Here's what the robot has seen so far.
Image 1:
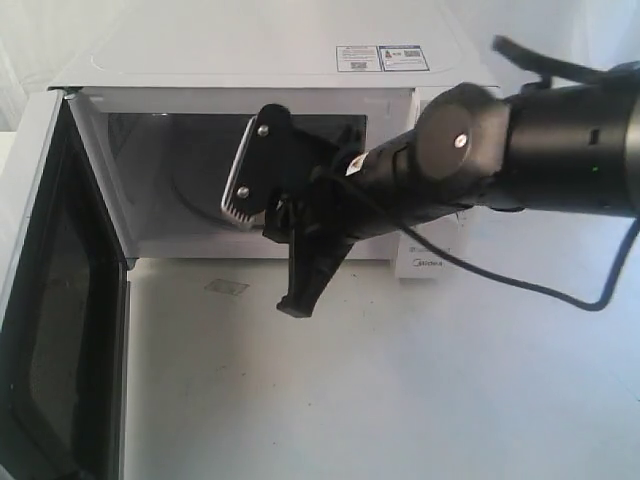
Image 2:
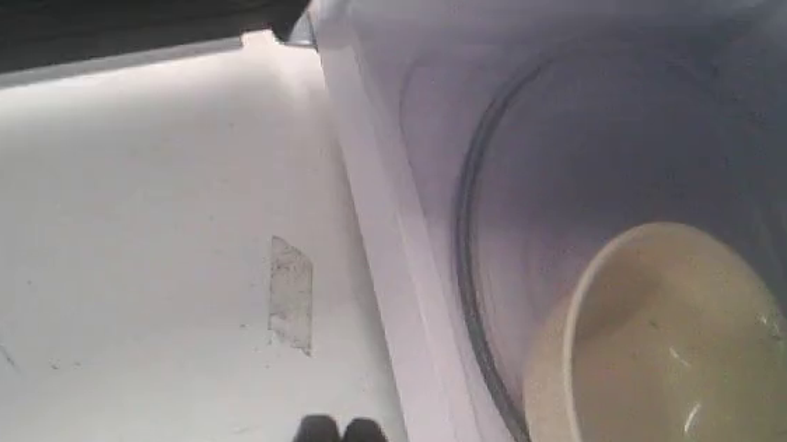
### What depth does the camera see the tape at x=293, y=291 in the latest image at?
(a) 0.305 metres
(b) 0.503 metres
a

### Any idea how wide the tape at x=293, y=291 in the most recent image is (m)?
0.019 metres

